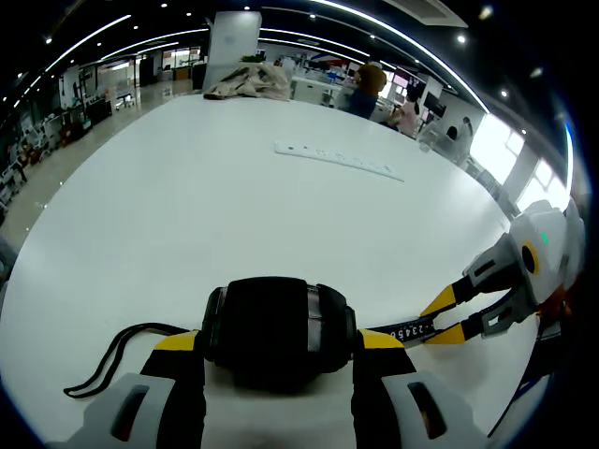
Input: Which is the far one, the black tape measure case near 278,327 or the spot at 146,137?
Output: spot at 146,137
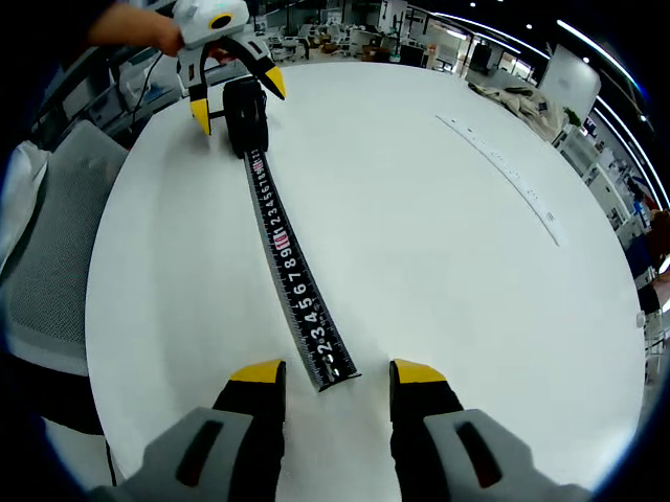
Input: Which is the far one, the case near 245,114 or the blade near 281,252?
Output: case
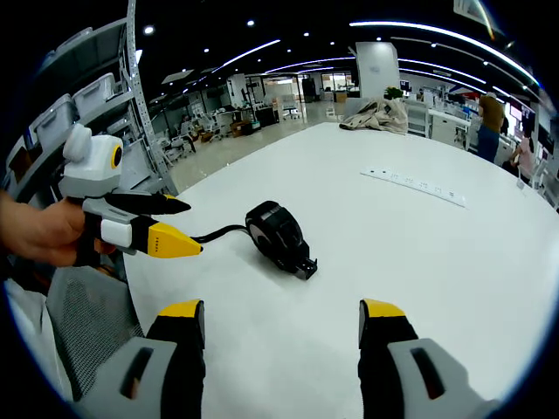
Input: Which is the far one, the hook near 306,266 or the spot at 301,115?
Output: spot at 301,115
